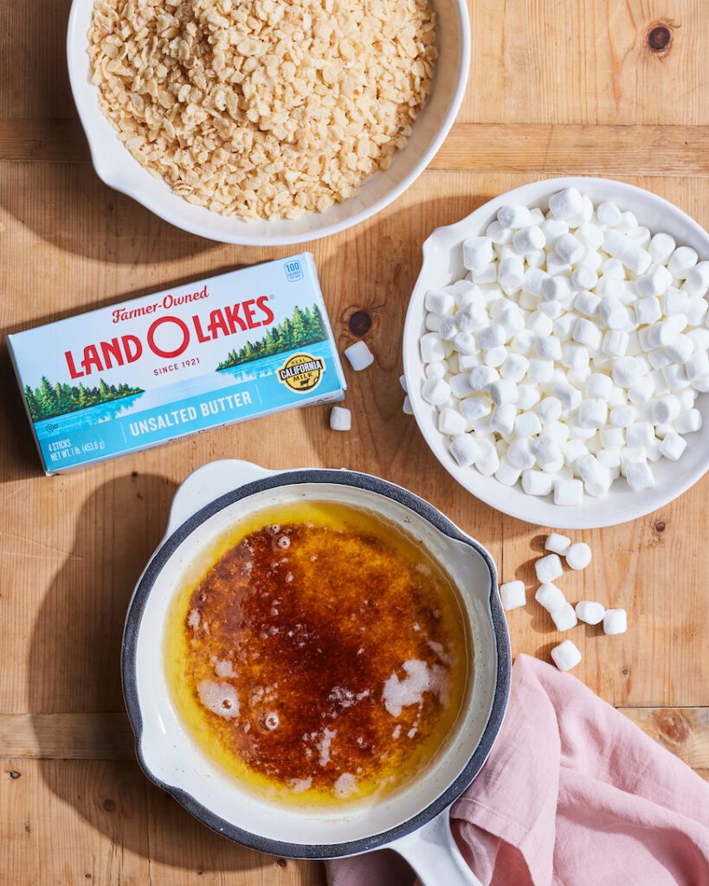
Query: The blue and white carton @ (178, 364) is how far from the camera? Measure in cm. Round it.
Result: 63 cm
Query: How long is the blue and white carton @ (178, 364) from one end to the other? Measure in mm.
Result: 160 mm
